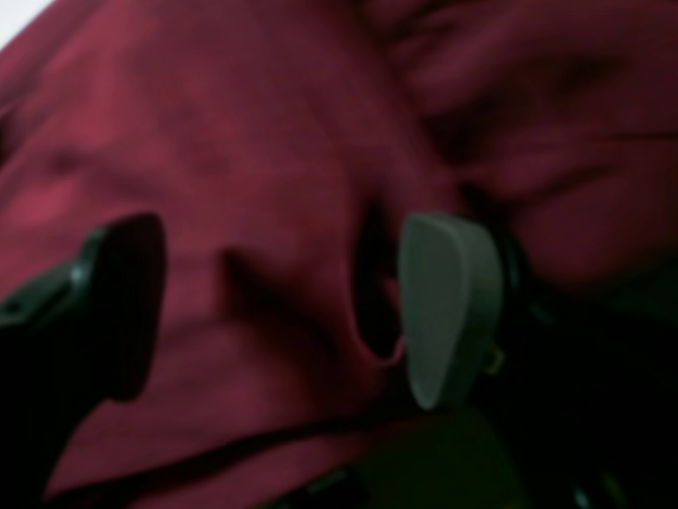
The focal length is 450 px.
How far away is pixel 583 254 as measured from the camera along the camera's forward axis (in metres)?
0.125

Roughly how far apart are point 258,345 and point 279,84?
0.252ft

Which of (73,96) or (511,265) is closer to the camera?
(511,265)

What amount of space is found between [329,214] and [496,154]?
0.049 m

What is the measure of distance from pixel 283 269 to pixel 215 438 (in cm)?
5.6

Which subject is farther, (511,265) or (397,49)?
(397,49)

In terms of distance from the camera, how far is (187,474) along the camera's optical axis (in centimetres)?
13.9

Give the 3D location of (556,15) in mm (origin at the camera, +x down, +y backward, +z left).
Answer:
(-67, -134, -60)

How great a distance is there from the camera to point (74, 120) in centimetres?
14.5

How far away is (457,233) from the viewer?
79 millimetres

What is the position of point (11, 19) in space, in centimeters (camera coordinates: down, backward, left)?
(-9.2, -16.3, 12.7)

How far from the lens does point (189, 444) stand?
13.4 centimetres

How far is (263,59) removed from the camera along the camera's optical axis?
5.28 inches

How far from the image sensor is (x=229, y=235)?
0.132m

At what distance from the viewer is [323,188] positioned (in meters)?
0.130

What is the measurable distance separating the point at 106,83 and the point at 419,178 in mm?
108

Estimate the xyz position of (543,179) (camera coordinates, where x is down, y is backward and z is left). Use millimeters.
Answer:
(-20, -128, -54)

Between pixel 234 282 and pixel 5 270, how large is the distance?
8.8cm

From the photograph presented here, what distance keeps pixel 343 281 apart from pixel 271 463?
2.42 inches

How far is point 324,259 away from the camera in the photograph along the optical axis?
128 mm
